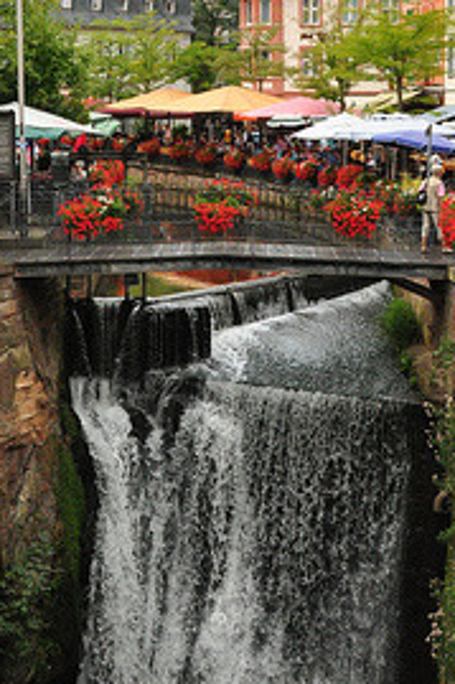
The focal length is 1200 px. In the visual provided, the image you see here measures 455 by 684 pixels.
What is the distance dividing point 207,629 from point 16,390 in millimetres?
4692

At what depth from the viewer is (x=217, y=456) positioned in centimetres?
1949

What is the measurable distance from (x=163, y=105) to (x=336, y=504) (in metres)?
16.4

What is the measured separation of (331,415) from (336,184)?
167 inches

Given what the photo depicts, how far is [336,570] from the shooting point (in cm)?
1869

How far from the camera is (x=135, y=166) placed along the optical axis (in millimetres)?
29649

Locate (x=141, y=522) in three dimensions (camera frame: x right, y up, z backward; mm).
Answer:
(-1386, -2837, -19751)

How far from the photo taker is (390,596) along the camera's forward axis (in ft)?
60.4

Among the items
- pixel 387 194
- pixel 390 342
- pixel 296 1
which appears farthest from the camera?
pixel 296 1

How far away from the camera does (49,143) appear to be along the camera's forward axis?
35983mm

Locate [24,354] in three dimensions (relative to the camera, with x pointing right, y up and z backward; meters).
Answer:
(-3.08, -0.18, -18.32)

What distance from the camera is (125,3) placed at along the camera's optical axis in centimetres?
6889

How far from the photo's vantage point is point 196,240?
60.9 ft

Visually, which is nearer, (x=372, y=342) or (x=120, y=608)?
(x=120, y=608)

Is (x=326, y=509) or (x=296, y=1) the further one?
(x=296, y=1)

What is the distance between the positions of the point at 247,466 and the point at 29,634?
162 inches

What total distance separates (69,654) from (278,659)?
123 inches

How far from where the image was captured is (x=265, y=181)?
2166cm

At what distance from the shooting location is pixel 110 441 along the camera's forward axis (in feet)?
65.9

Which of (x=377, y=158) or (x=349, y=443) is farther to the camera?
(x=377, y=158)

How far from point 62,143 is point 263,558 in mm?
19778

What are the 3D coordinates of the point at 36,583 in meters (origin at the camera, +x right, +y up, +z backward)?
(-2.79, -3.48, -18.16)

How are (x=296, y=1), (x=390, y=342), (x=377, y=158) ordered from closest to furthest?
(x=390, y=342) → (x=377, y=158) → (x=296, y=1)
